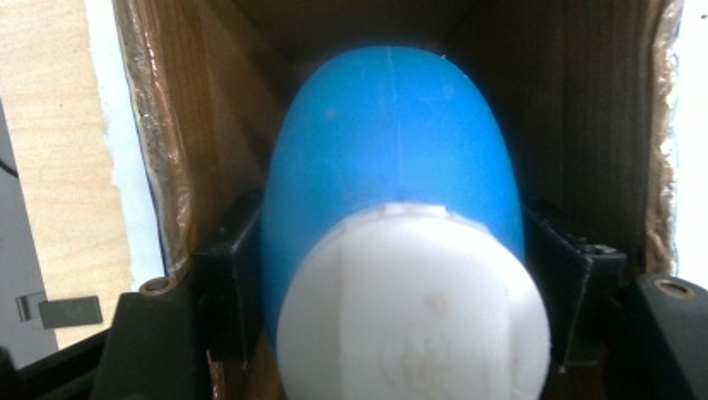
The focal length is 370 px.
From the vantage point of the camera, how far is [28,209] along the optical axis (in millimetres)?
269

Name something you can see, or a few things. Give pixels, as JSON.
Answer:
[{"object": "white cap", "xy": [413, 310]}]

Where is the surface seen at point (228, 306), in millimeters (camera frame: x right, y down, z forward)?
(-24, 20, 70)

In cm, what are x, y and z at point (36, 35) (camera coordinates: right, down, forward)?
(-21.8, -11.4, 25.3)

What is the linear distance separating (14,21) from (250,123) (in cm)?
25.3

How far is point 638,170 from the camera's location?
0.240 ft

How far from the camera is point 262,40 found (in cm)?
15.3

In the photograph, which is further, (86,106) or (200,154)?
(86,106)

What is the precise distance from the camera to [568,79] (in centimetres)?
9.3

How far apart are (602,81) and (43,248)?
0.349 metres

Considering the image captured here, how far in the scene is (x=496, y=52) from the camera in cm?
13.7

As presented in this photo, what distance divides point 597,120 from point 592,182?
16 millimetres

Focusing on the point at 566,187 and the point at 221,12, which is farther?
the point at 221,12

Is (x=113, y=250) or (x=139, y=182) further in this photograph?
(x=113, y=250)

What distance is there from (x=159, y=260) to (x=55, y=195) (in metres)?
0.097

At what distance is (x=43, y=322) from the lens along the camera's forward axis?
0.280m

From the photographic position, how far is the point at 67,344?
0.282 meters

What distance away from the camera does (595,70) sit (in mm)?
82
